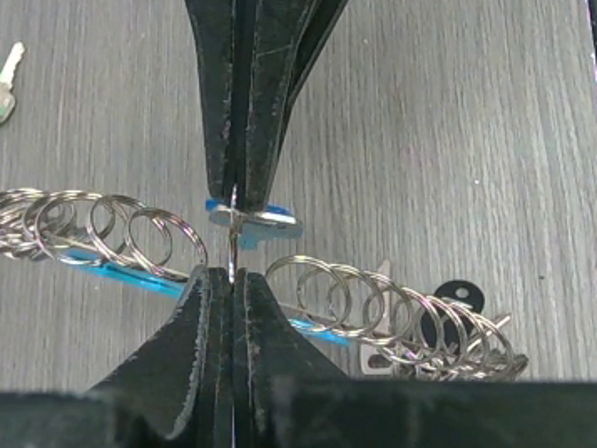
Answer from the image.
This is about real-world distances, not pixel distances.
Question: distance point (15,87) and point (253,166)
Answer: 287 millimetres

Question: Tell me how far it is between point (415,218) and point (554,193).
Answer: 63 millimetres

Question: Estimate how far from the lens point (283,328) is.
Answer: 105 millimetres

